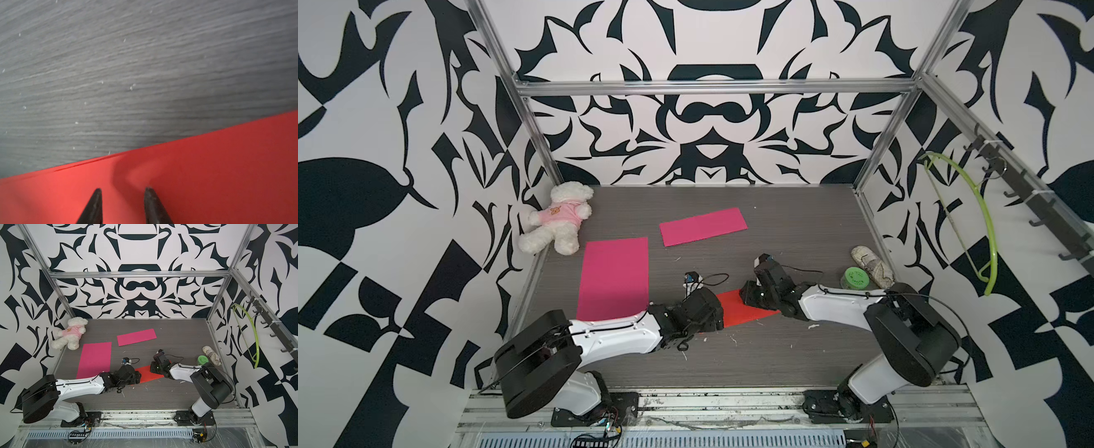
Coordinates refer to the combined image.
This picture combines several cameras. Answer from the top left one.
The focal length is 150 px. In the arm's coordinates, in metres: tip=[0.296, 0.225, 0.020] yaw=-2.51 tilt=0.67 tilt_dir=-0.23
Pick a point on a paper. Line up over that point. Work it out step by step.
Paper: at (234, 172)
Spot straight below the gripper: (132, 192)
Error right in the image ≈ 0.057 m
Error up in the image ≈ 0.022 m
Image right, in the arm's axes = (cos(yaw), sin(yaw)) = (cos(-2.51), sin(-2.51)) = (-0.807, -0.590)
Image up, in the arm's axes = (-sin(yaw), cos(yaw)) = (0.590, -0.807)
Move = error right × image right + error up × image up = 0.057 × (-0.807, -0.590) + 0.022 × (0.590, -0.807) = (-0.033, -0.051) m
Target = tip + move = (0.296, 0.225) + (-0.033, -0.051) = (0.263, 0.174) m
Length of the move = √((-0.033)² + (-0.051)²) = 0.061 m
Lined up before moving (within 0.02 m)? 0.061 ≥ 0.02, so no
